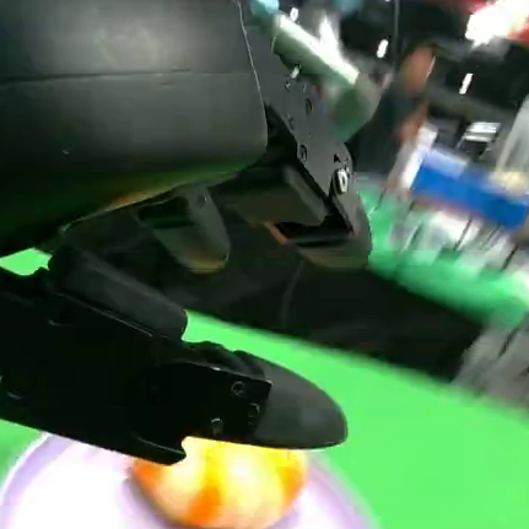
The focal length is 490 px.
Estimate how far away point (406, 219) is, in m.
0.978
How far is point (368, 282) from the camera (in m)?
0.897
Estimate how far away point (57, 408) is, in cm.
9.0
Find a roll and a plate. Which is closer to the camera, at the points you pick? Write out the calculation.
Roll: at (223, 485), depth ≈ 24.8 cm
Plate: at (26, 524), depth ≈ 22.0 cm
Depths: 22.0 < 24.8
Answer: plate
